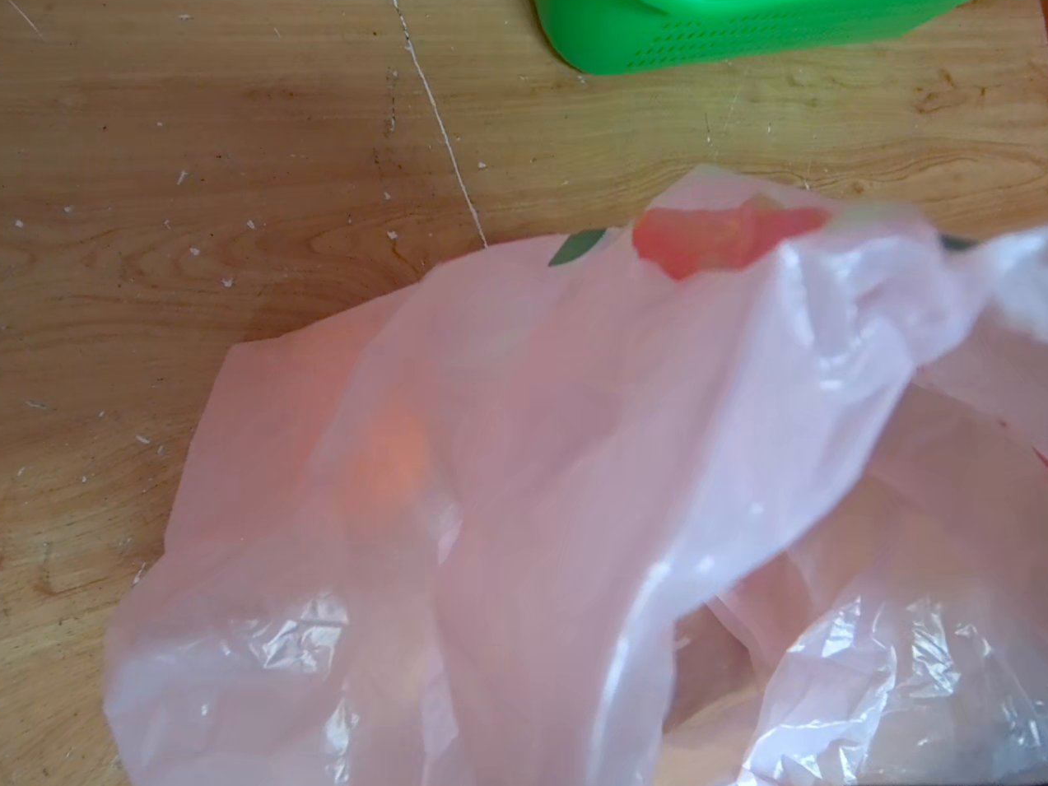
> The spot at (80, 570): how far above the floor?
approximately 0.0 cm
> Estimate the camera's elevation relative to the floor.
approximately 27.5 cm
